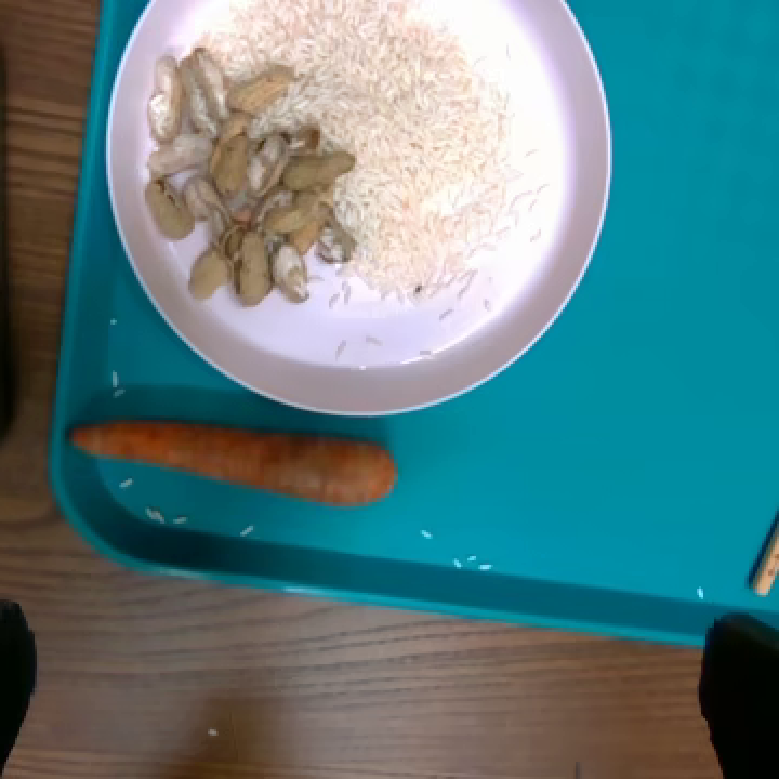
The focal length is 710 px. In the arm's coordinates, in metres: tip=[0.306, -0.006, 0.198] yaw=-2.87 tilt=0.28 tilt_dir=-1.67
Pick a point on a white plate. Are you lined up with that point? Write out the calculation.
White plate: at (364, 358)
Going straight down, the gripper lands at: (317, 384)
Offset right in the image ≈ 0.019 m
Offset up in the image ≈ 0.009 m
Image right, in the arm's axes = (cos(yaw), sin(yaw)) = (cos(-2.87), sin(-2.87)) = (-0.963, -0.268)
Image up, in the arm's axes = (-sin(yaw), cos(yaw)) = (0.268, -0.963)
Move = offset right × image right + offset up × image up = 0.019 × (-0.963, -0.268) + 0.009 × (0.268, -0.963) = (-0.016, -0.014) m
New position = tip + move = (0.306, -0.006) + (-0.016, -0.014) = (0.290, -0.020) m
Length of the move = √((-0.016)² + (-0.014)²) = 0.021 m
Lined up (within 0.02 m)? 0.021 ≥ 0.02, so no
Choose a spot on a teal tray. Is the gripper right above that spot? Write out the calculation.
Teal tray: at (596, 474)
Going straight down, the gripper lands at: (317, 384)
Offset right in the image ≈ 0.126 m
Offset up in the image ≈ -0.044 m
Image right, in the arm's axes = (cos(yaw), sin(yaw)) = (cos(-2.87), sin(-2.87)) = (-0.963, -0.268)
Image up, in the arm's axes = (-sin(yaw), cos(yaw)) = (0.268, -0.963)
Move = offset right × image right + offset up × image up = 0.126 × (-0.963, -0.268) + (-0.044) × (0.268, -0.963) = (-0.133, 0.009) m
New position = tip + move = (0.306, -0.006) + (-0.133, 0.009) = (0.173, 0.003) m
Length of the move = √((-0.133)² + 0.009²) = 0.133 m
Lined up (within 0.02 m)? 0.133 ≥ 0.02, so no
